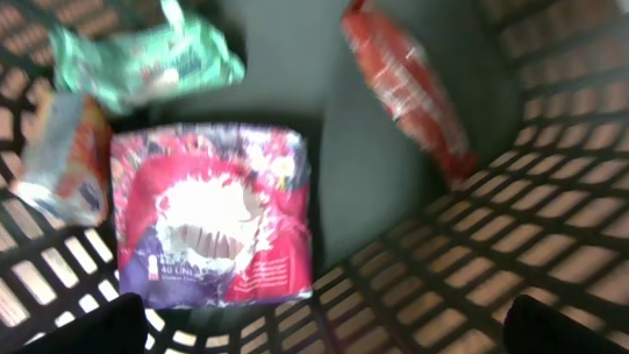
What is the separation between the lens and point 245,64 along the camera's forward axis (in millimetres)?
300

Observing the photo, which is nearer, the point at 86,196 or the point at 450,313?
the point at 450,313

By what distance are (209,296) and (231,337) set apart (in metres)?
0.054

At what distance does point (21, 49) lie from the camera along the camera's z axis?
22.1 cm

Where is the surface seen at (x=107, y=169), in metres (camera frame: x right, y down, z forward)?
(-0.139, -0.005, 0.255)

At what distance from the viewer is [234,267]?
0.831 ft

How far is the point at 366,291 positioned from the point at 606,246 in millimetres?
136

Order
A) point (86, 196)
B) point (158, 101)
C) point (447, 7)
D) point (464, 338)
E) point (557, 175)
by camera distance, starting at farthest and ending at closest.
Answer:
point (447, 7) > point (158, 101) > point (557, 175) > point (86, 196) > point (464, 338)

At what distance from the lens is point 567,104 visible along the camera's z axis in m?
0.289

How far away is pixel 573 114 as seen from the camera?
0.284m

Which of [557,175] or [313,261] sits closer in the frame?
[557,175]

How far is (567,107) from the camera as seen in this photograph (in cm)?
28.9

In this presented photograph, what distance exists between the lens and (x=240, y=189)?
0.818 ft

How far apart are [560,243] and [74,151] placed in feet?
0.917

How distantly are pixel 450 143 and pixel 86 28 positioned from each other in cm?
26.9

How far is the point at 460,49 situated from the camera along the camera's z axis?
0.323 metres

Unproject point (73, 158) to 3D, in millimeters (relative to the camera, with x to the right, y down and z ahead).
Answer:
(-142, -11, 224)

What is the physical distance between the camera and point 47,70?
0.250 meters

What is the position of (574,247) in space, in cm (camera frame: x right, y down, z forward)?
(13.4, 3.6, 19.0)

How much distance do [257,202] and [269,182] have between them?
15 millimetres

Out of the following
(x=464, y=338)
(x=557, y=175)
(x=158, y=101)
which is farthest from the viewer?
(x=158, y=101)

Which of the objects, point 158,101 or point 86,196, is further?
point 158,101

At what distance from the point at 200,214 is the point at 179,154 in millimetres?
41
